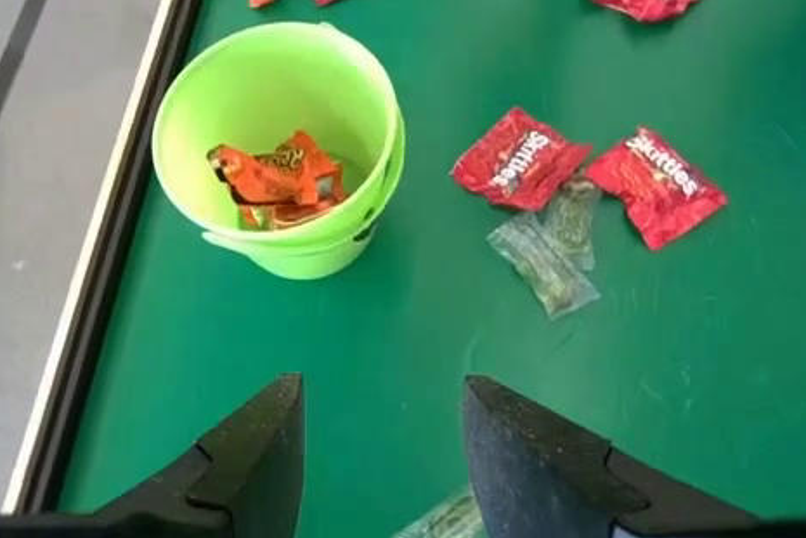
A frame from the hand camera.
How far away from the fingertips is the red candy packet located at (669, 196)?
[A] 37.0 cm [B] 18.4 cm
=> [A]
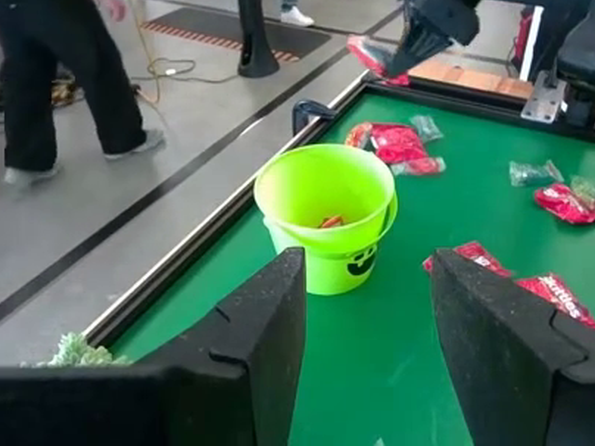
How far away from the fingertips is the pale greenish crinkly-wrapped sweet located at (72, 348)?
[A] 31.2 cm [B] 18.1 cm
=> [A]
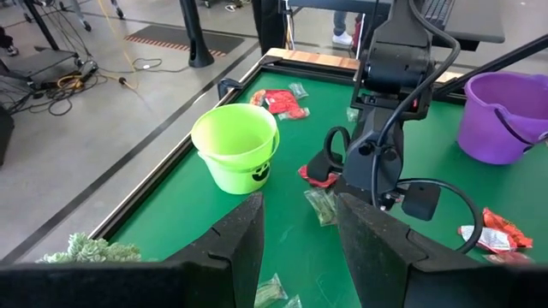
How far away from the fingertips is the pale greenish crinkly-wrapped sweet located at (271, 292)?
[A] 48.9 cm [B] 32.7 cm [C] 73.3 cm
=> [B]
